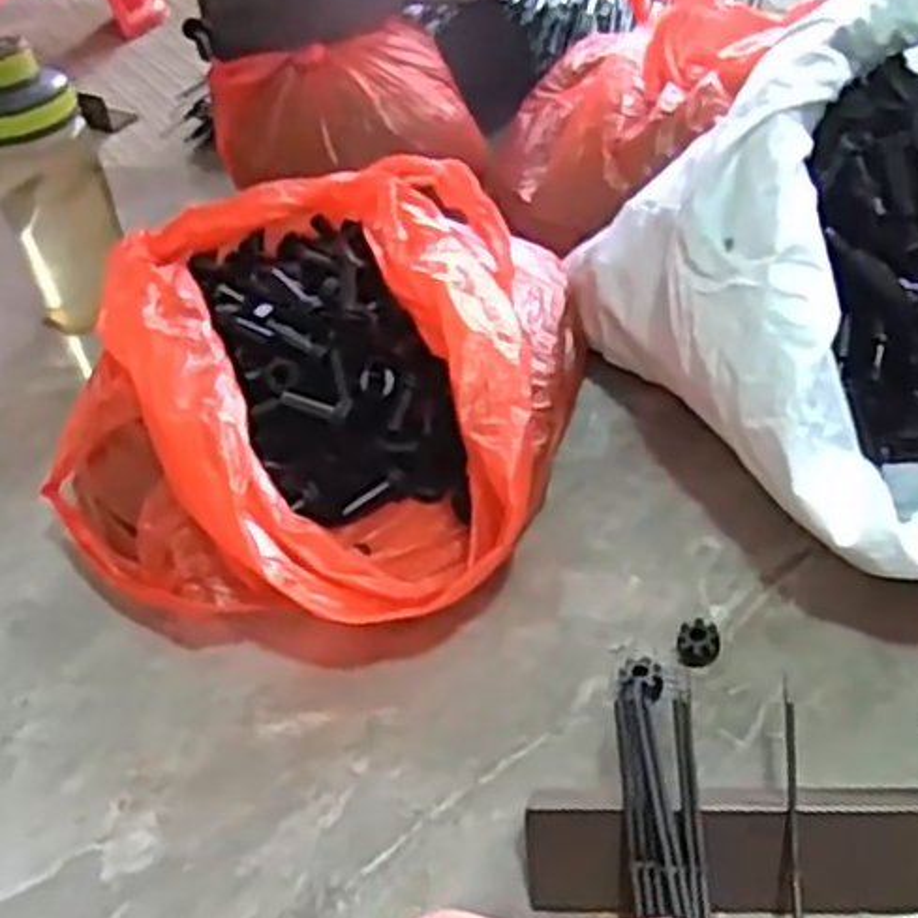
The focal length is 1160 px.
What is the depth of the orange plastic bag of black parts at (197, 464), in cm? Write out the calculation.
Edges: (75, 402), (574, 402)
Real size ≈ 27.6 cm
Size in the image = 574 - 75 = 499 px
Depth = focal length * real size / size in the image = 1160 * 27.6 / 499 = 64.2 cm
